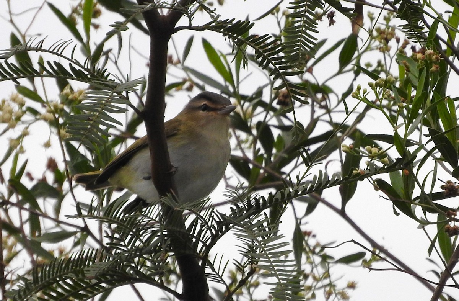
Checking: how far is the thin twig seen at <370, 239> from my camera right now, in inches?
Maybe 20.6 in.
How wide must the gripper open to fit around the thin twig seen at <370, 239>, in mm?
The thin twig seen at <370, 239>: about 3 mm.
